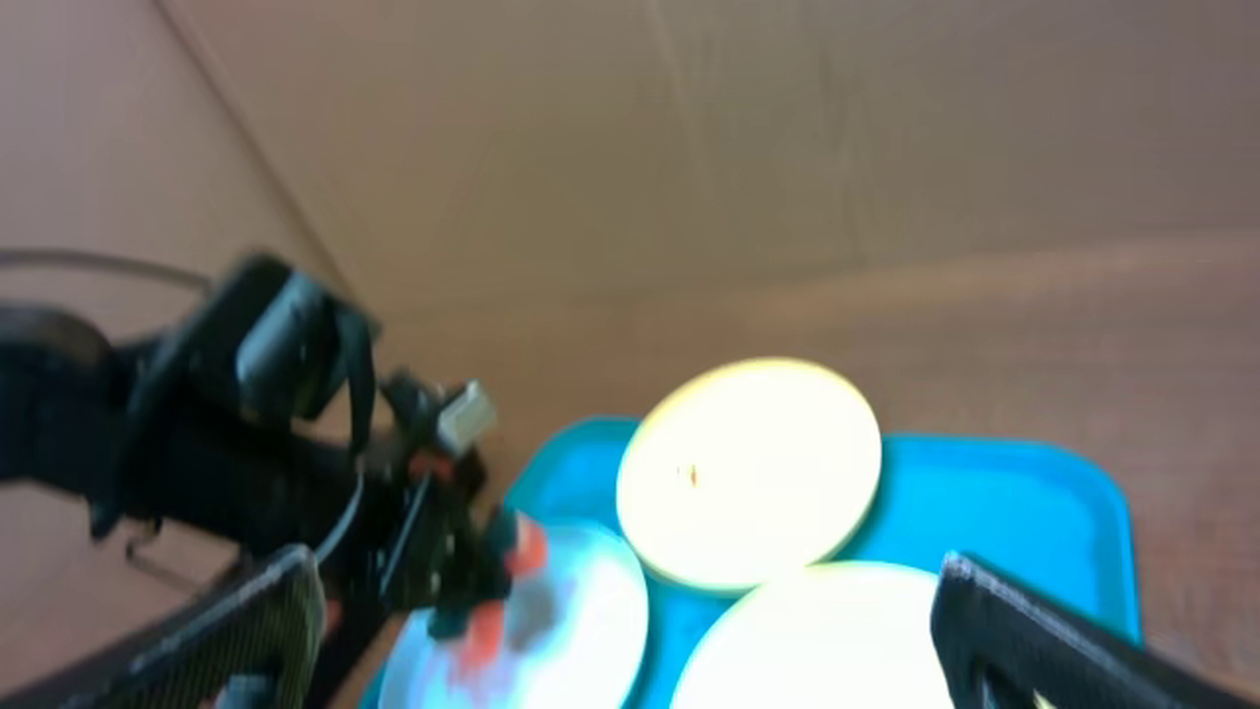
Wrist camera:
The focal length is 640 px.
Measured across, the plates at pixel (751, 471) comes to 7.2 in.
